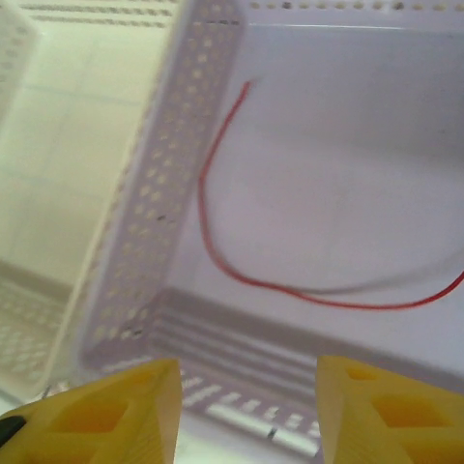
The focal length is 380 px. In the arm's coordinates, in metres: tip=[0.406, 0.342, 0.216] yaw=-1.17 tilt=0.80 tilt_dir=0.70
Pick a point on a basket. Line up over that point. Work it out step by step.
Basket: at (172, 319)
Spot straight below the gripper: (327, 358)
Offset right in the picture ≈ -0.122 m
Offset up in the picture ≈ 0.032 m
Picture right, in the arm's axes = (cos(yaw), sin(yaw)) = (cos(-1.17), sin(-1.17)) = (0.390, -0.921)
Picture up, in the arm's axes = (-sin(yaw), cos(yaw)) = (0.921, 0.390)
Move = offset right × picture right + offset up × picture up = -0.122 × (0.390, -0.921) + 0.032 × (0.921, 0.390) = (-0.018, 0.125) m
New position = tip + move = (0.406, 0.342) + (-0.018, 0.125) = (0.388, 0.467) m
Length of the move = √((-0.018)² + 0.125²) = 0.126 m
Lined up before moving (within 0.02 m)? 0.126 ≥ 0.02, so no
